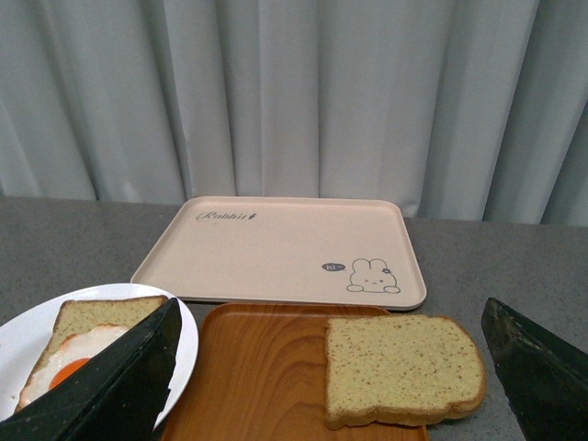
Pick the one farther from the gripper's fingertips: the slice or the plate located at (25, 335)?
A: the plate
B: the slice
A: the plate
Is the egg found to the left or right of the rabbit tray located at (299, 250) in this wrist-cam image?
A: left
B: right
A: left
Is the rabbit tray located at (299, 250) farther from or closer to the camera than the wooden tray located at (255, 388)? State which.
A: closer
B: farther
B: farther
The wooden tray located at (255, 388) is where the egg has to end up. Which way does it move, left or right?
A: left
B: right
B: right
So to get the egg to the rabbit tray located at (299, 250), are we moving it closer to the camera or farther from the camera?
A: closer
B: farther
B: farther
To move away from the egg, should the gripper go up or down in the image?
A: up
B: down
A: up
